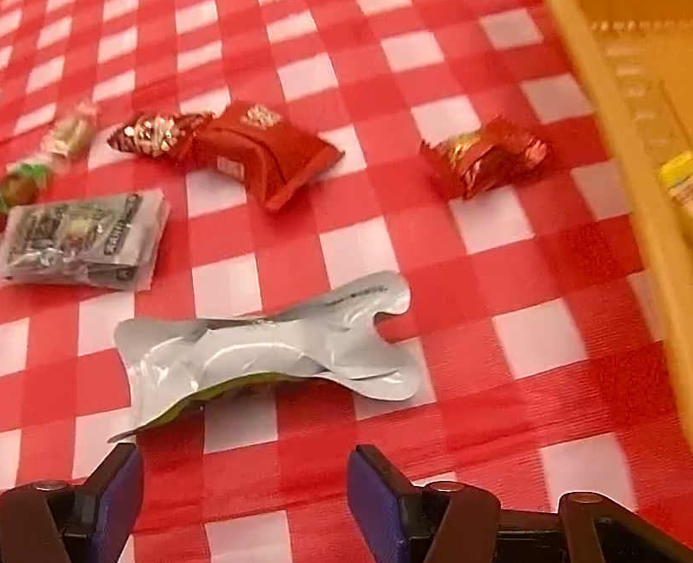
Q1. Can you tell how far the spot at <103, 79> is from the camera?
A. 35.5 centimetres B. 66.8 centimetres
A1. A

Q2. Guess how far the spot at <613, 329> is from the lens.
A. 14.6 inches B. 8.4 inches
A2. B

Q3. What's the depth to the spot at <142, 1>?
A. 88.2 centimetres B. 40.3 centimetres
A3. B

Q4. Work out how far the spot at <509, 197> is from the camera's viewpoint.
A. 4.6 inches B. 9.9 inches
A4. B

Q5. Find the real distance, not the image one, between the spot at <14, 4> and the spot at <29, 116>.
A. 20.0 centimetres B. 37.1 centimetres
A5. A

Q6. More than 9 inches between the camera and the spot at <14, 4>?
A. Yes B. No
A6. A

